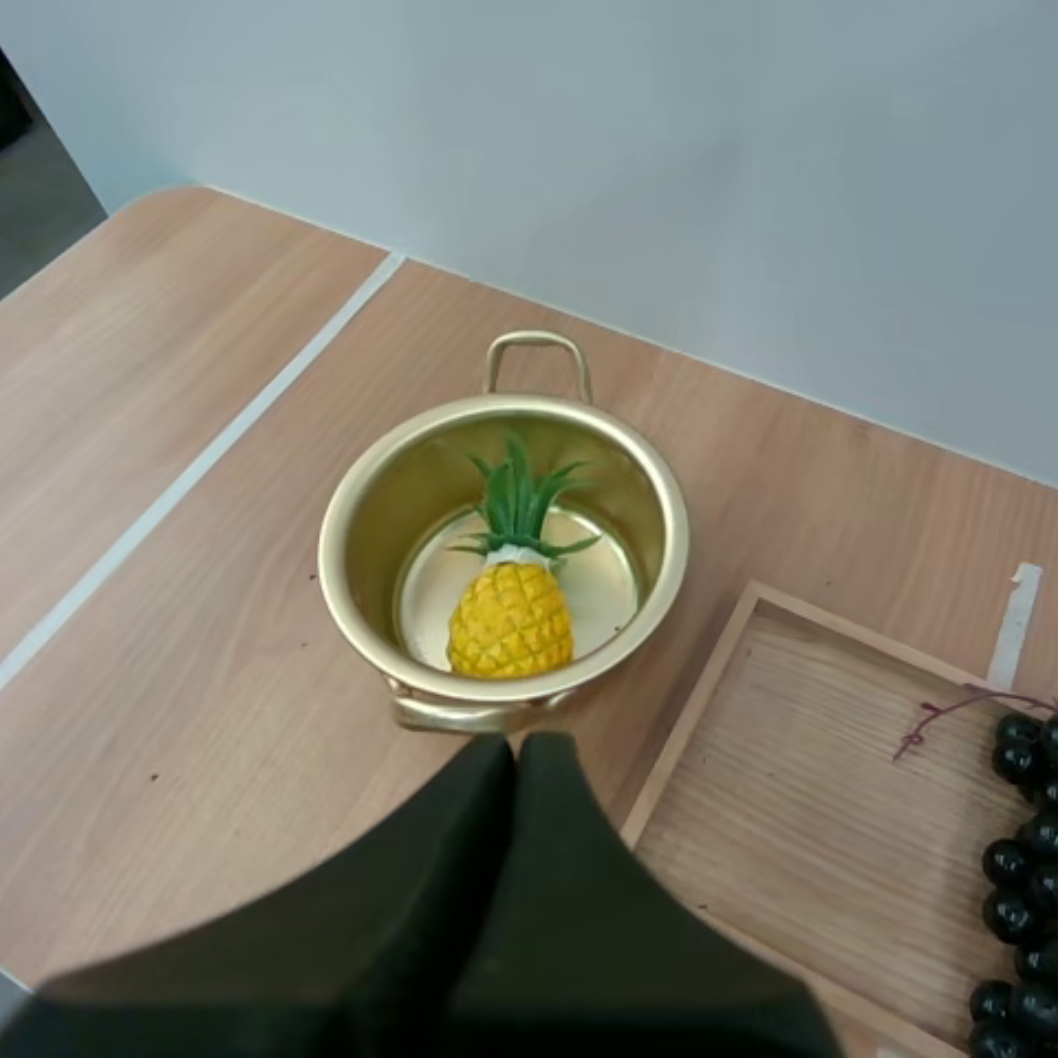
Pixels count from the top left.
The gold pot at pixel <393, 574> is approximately 16.2 cm in width.
